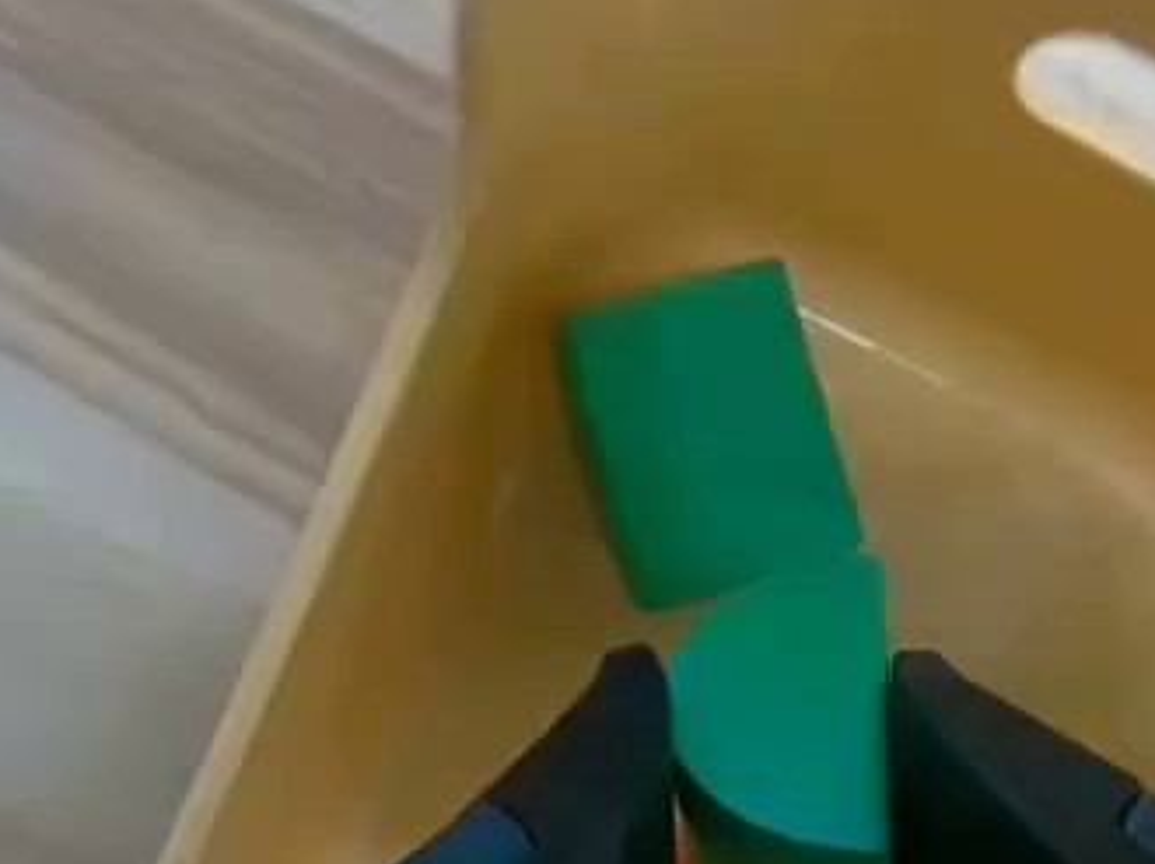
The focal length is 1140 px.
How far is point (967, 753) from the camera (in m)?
0.082
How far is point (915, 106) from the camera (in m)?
0.123
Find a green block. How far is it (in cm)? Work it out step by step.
Position in the image: (687, 379)
Edge pixels: (589, 471), (820, 401)
Apparent size = √((820 − 589)² + (471 − 401)²) = 241 px
Actual size ≈ 3.0 cm
Depth = focal length × actual size ÷ apparent size = 1140 × 3.0 ÷ 241 = 14.2 cm
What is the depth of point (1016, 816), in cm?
7.2
